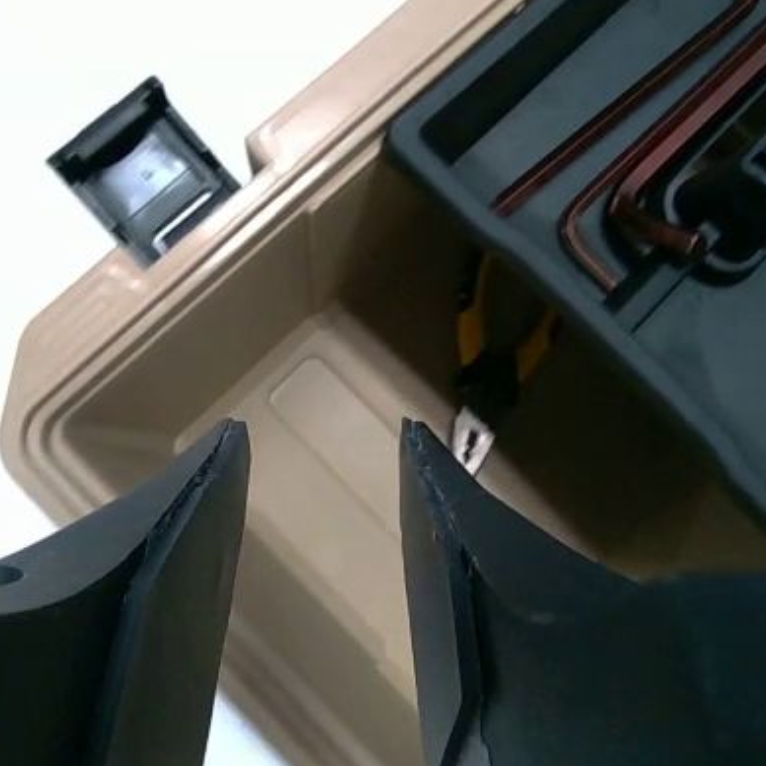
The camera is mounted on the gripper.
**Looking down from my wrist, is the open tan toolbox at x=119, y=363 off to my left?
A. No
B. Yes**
B.

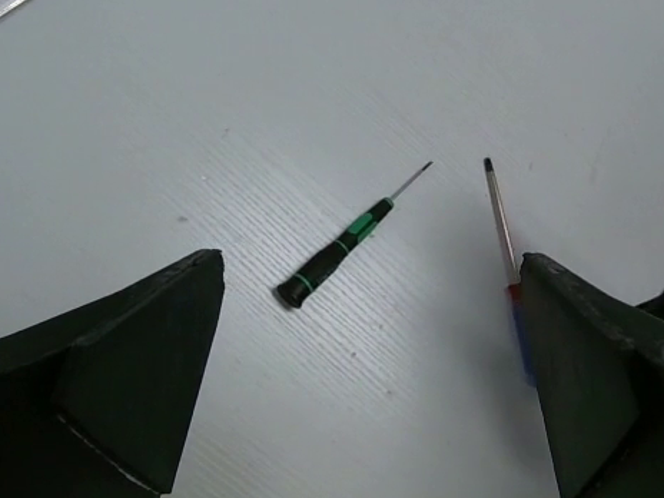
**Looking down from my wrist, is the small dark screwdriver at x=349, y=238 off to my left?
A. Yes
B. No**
A.

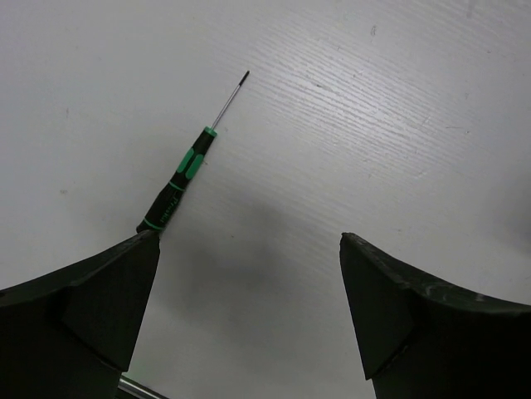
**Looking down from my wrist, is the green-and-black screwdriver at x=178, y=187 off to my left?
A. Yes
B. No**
A.

